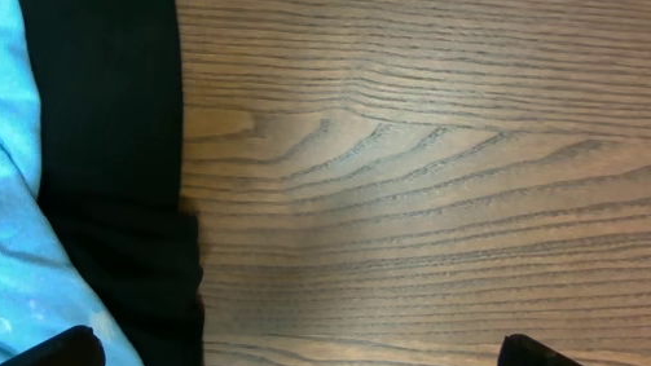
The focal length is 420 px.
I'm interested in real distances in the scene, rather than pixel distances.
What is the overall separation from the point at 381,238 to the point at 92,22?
7.20 inches

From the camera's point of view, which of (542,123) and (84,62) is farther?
(542,123)

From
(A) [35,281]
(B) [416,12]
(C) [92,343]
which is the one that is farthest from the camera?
(B) [416,12]

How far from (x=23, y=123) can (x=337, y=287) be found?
0.18m

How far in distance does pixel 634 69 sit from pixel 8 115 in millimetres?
323

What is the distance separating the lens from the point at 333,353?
0.766 feet

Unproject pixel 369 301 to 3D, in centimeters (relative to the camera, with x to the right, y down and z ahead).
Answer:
(2.4, 6.6, 23.3)

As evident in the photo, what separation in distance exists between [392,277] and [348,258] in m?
0.03

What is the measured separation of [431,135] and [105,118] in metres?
0.17

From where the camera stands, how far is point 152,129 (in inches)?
8.30

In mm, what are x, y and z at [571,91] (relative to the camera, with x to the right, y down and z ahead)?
(130, -48, 232)

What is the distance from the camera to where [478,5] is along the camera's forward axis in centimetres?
22.6

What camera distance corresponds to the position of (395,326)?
23.5 centimetres

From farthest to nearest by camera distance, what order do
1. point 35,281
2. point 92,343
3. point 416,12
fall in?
point 416,12
point 35,281
point 92,343

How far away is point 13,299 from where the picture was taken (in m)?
0.19

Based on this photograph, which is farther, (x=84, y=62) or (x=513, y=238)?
(x=513, y=238)

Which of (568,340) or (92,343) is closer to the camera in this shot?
(92,343)

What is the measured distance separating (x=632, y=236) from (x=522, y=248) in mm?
62

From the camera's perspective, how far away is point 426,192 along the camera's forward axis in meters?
0.23

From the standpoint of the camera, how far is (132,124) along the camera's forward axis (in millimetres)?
208

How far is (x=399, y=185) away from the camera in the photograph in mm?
229

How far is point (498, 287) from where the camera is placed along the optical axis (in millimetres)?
237

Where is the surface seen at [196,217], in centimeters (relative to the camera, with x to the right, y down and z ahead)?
(-6.9, 1.9, 22.1)
